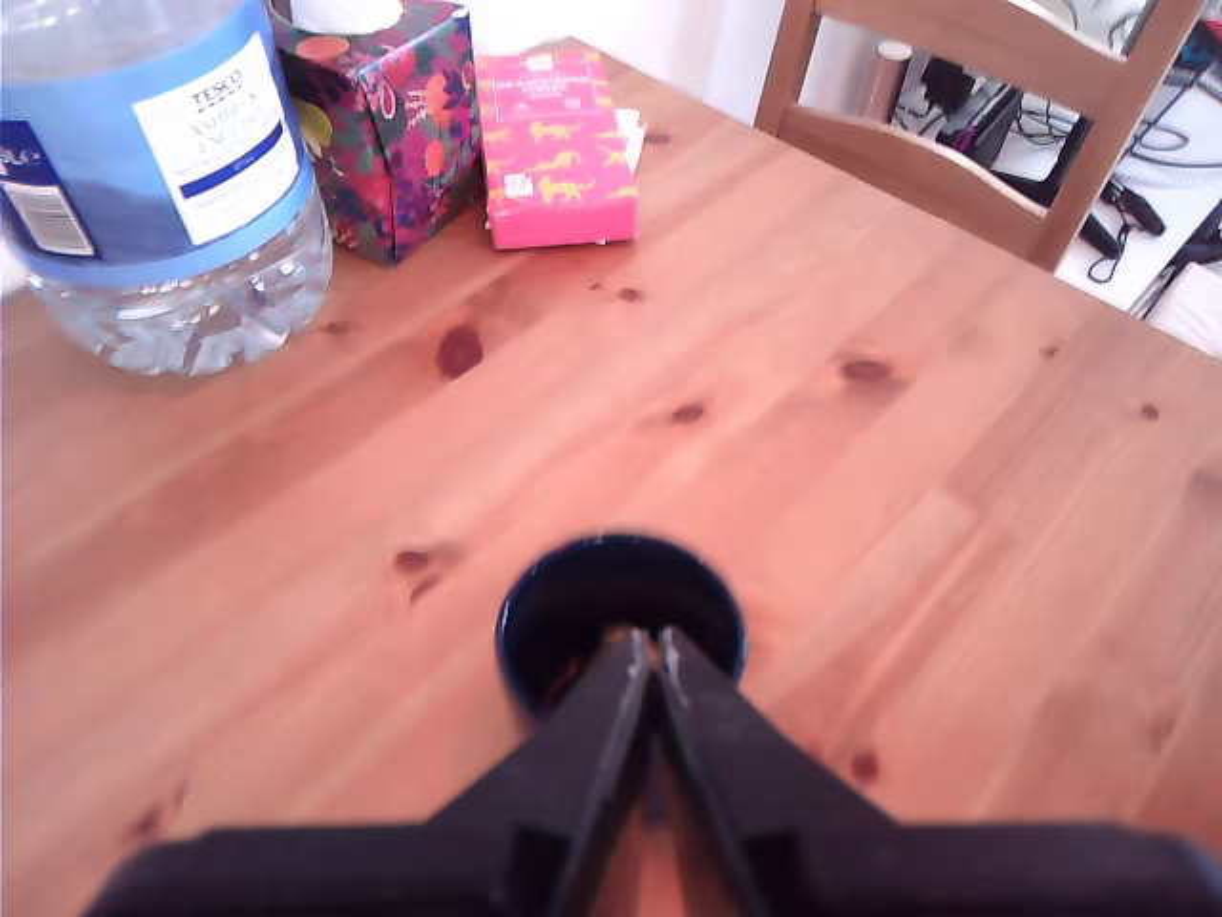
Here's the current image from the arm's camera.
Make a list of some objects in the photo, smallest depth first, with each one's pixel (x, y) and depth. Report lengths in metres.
- dark blue cup: [558, 616], 0.328 m
- large plastic water bottle: [161, 201], 0.379 m
- floral tissue box: [388, 119], 0.469 m
- pink box: [558, 170], 0.543 m
- wooden chair: [1022, 42], 0.717 m

